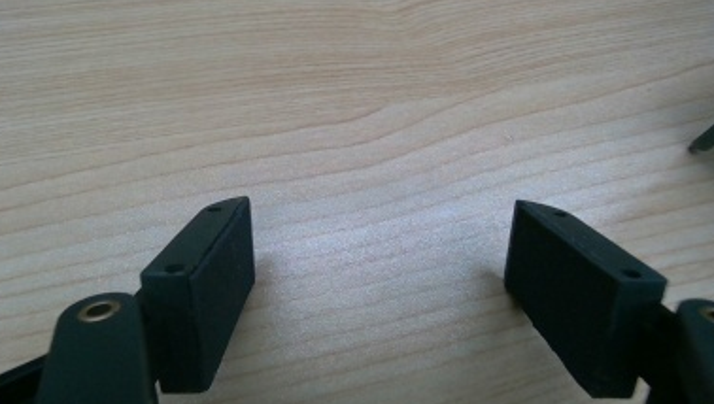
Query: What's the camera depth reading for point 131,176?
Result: About 0.118 m.
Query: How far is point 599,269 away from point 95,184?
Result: Around 0.126 m, point to point.
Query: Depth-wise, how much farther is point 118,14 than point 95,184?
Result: Close to 0.038 m.
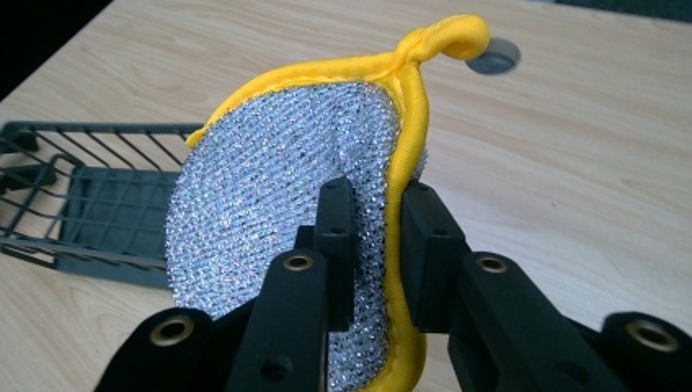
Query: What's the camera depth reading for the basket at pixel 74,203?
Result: About 0.307 m.
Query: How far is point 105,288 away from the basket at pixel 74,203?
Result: Around 0.079 m, point to point.
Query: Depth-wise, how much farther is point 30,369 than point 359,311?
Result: Close to 0.191 m.
